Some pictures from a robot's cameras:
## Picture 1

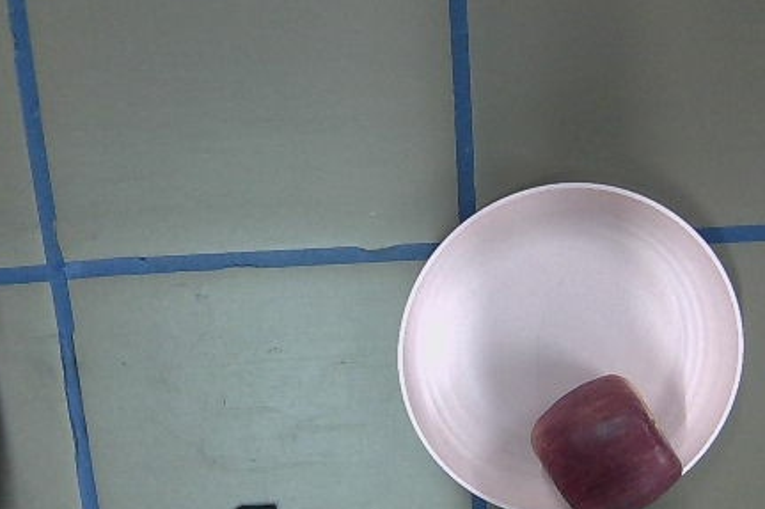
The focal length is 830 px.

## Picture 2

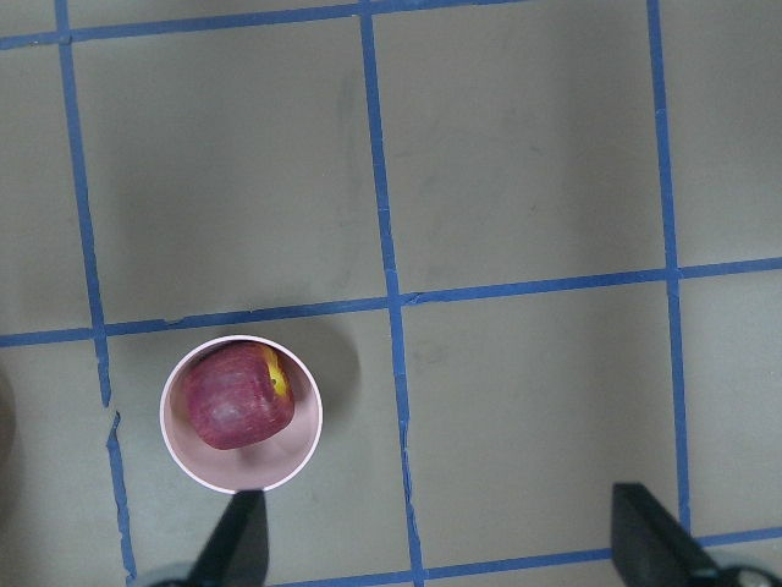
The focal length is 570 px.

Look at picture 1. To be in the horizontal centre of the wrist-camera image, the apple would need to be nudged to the left.
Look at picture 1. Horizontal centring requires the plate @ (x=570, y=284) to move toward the left.
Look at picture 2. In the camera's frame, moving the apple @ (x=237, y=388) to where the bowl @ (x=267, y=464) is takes 1.1 cm to the right, 6.7 cm down and 4.4 cm forward.
